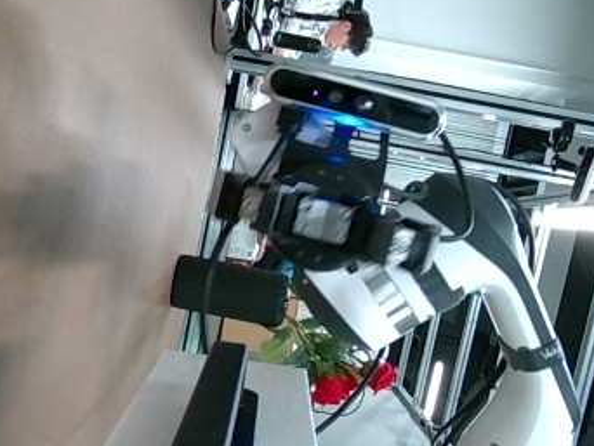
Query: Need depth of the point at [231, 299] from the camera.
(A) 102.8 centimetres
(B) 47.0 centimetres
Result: A
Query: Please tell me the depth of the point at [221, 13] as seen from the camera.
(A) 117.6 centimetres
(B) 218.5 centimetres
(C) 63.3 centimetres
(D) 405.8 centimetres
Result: A
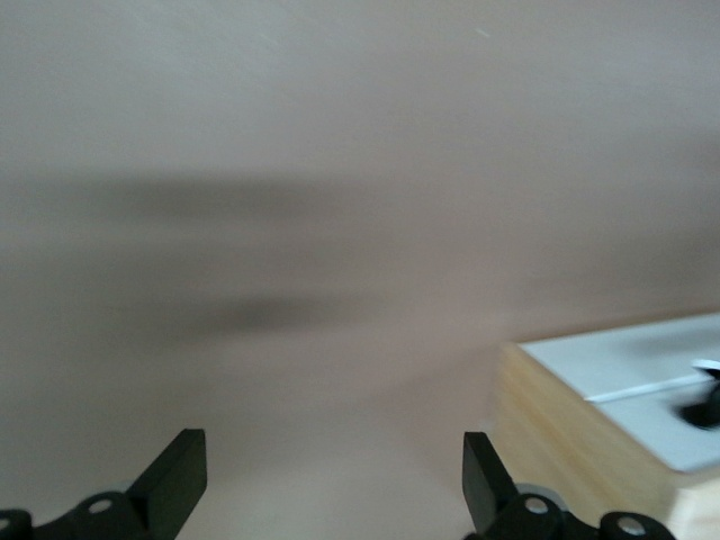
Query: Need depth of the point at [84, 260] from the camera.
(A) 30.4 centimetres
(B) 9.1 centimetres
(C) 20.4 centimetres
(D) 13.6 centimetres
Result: A
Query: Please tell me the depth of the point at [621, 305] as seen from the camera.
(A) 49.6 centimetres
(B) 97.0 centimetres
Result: A
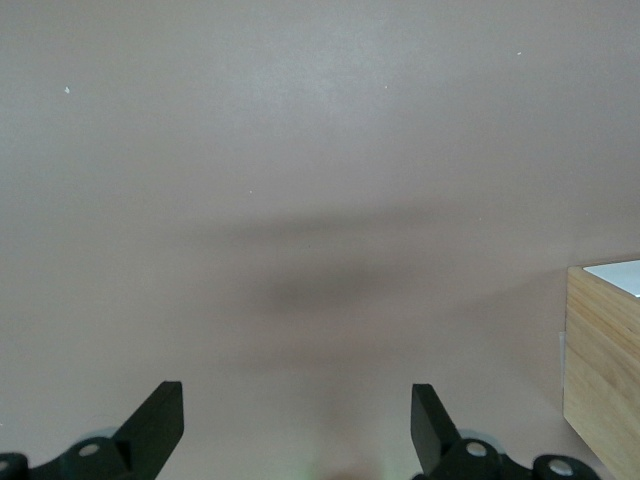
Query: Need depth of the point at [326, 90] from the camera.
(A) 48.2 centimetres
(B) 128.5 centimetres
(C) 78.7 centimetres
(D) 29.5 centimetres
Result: A
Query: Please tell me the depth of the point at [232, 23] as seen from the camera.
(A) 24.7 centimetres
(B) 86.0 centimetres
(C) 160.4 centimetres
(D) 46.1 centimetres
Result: D
